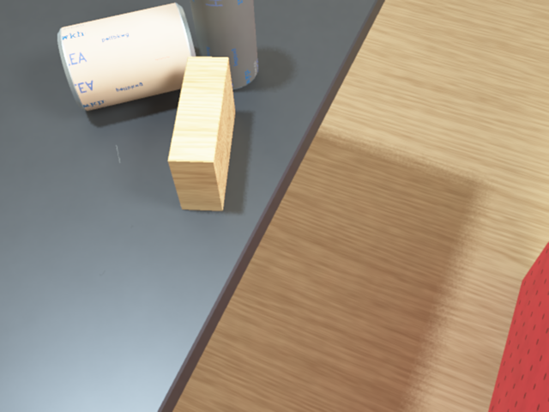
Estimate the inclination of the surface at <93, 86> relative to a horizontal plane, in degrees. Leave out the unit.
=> 74
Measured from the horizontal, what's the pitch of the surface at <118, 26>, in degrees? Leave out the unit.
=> 0
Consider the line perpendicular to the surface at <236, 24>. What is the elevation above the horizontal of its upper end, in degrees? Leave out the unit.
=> 0
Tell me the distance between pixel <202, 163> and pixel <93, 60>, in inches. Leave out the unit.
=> 6
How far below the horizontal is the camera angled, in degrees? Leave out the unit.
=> 57
